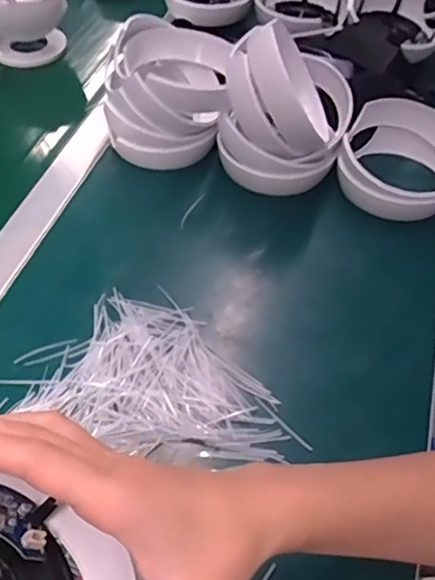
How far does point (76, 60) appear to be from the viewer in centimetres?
77.8

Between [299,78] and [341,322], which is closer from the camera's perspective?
[341,322]

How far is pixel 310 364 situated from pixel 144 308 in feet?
0.458

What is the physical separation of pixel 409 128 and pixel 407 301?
213 mm

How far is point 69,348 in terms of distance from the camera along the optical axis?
433 mm

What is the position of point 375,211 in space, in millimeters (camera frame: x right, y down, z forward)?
(147, -71, 559)

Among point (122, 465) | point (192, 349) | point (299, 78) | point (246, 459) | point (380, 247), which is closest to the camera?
point (122, 465)

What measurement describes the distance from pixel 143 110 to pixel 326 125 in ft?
0.597

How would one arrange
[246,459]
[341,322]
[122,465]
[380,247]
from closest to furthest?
[122,465]
[246,459]
[341,322]
[380,247]

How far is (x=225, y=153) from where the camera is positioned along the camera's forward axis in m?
0.566

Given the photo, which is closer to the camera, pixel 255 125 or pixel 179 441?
pixel 179 441

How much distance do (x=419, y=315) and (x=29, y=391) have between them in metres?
0.313

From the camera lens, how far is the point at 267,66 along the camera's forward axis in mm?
488

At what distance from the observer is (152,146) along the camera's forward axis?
22.41 inches

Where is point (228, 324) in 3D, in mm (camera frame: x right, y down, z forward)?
(8, 28, 463)

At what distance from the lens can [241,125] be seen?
531 millimetres

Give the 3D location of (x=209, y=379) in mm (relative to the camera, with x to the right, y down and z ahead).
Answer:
(-6, 67, 421)

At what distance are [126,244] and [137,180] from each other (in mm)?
95

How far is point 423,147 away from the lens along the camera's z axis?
619mm

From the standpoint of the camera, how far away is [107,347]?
43.6 cm

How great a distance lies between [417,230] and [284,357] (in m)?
0.199

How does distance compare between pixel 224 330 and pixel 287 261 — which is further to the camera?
pixel 287 261

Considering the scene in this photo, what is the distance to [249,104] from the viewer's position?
1.682 feet
